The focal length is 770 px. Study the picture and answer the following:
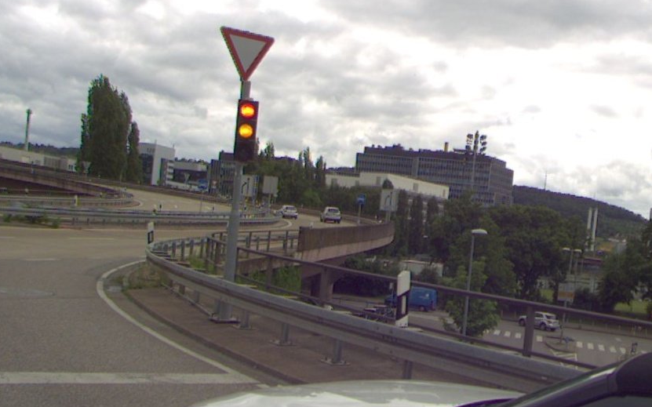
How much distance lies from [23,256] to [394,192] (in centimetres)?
4079

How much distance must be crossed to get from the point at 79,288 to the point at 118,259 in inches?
347

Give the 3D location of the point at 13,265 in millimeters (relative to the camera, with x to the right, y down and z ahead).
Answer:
(-7063, 1428, 19248)

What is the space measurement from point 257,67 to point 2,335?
524 cm

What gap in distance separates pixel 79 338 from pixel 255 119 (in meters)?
3.98

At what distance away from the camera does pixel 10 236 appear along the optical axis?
3003 centimetres

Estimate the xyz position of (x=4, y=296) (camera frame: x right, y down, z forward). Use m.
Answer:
(-5.05, 1.46, 13.32)

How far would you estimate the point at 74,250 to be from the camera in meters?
26.8

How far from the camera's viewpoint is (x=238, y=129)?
11856 millimetres

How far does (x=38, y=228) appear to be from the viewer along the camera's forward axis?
119 ft

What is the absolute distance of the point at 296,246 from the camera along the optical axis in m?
40.6

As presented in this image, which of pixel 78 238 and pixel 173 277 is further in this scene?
pixel 78 238

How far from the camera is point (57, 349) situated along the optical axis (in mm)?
8862

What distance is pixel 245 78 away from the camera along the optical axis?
40.6 feet

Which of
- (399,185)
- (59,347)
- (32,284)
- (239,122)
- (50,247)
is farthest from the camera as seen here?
(399,185)

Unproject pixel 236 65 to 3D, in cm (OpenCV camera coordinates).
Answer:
(-129, -201, 1236)

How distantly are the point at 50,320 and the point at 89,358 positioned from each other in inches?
112

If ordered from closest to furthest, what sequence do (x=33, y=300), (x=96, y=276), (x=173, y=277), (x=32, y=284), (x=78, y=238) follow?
(x=33, y=300) → (x=173, y=277) → (x=32, y=284) → (x=96, y=276) → (x=78, y=238)

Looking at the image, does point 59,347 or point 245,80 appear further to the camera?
point 245,80

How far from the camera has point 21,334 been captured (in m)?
9.73

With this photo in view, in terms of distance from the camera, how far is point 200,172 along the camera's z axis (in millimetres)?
54071

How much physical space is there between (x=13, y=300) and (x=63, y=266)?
8.30 meters
